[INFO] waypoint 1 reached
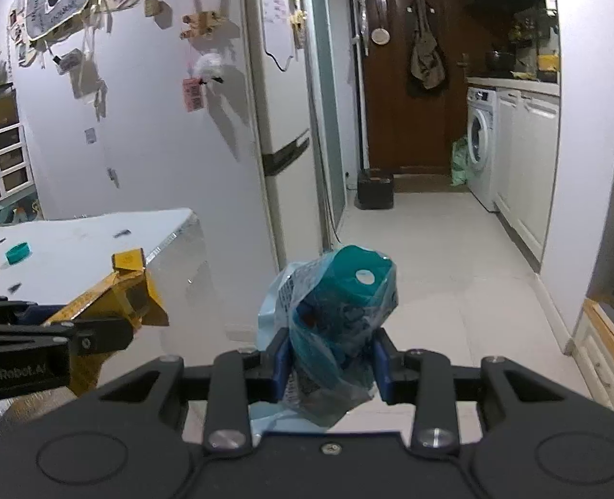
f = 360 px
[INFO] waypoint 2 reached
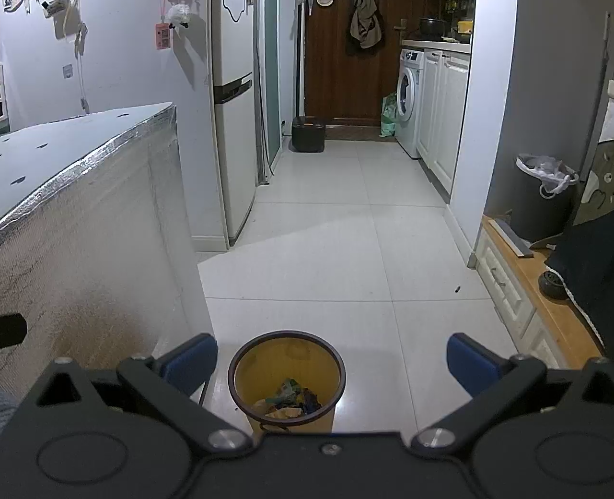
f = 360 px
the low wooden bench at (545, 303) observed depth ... 87.0 cm.
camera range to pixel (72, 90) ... 117.1 cm.
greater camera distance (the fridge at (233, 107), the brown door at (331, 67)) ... The brown door.
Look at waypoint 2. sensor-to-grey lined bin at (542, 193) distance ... 101.2 cm.
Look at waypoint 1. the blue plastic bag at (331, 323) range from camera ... 13.1 cm.
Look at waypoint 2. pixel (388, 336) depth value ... 114.1 cm.
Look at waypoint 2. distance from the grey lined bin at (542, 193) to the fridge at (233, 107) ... 124.0 cm.
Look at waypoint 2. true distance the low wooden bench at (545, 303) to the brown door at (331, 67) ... 279.5 cm.
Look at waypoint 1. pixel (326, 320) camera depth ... 13.2 cm.
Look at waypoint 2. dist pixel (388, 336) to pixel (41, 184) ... 106.1 cm.
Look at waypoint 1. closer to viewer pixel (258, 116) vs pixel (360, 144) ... Pixel (258, 116).
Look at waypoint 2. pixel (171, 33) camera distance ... 105.9 cm.
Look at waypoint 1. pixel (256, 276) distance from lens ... 123.7 cm.
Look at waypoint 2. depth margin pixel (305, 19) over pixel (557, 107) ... 168.4 cm.
